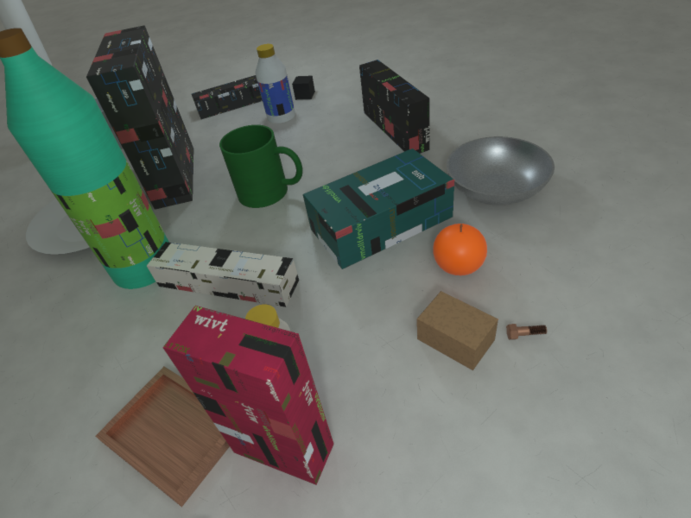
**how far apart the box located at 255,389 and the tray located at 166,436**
21.0 centimetres.

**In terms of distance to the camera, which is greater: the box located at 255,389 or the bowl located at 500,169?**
The bowl.

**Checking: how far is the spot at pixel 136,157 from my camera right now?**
69.0 centimetres.

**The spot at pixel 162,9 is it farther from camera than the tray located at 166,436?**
Yes.

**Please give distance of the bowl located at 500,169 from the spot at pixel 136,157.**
53.3 centimetres.

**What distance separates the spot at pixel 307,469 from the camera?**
40.1 centimetres.

